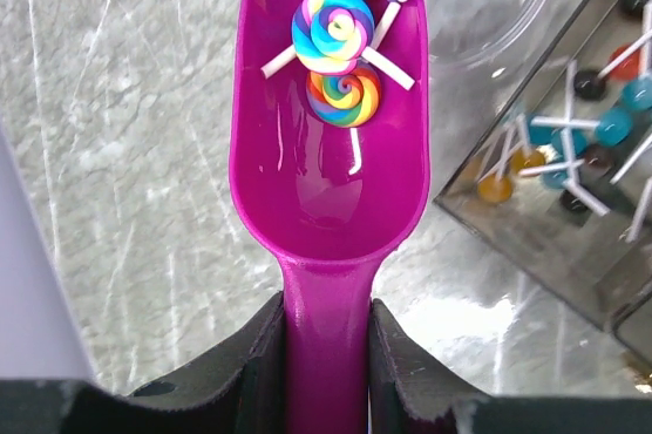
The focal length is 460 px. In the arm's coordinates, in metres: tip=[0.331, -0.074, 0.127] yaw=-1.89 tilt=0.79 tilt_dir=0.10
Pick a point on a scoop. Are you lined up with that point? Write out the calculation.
Scoop: at (330, 201)
Going straight down, the gripper lands at: (420, 251)
Error right in the picture: about -0.003 m
Error up in the picture: about 0.034 m
Picture right, in the arm's axes = (cos(yaw), sin(yaw)) = (cos(-1.89), sin(-1.89)) = (-0.314, -0.949)
Picture up, in the arm's axes = (-sin(yaw), cos(yaw)) = (0.949, -0.314)
Move = error right * picture right + error up * picture up = -0.003 * (-0.314, -0.949) + 0.034 * (0.949, -0.314) = (0.033, -0.008) m
Target = tip + move = (0.331, -0.074) + (0.033, -0.008) = (0.364, -0.082) m
Distance to move = sqrt(0.033^2 + (-0.008)^2) = 0.034 m
Lined up (within 0.02 m)? 0.034 >= 0.02, so no
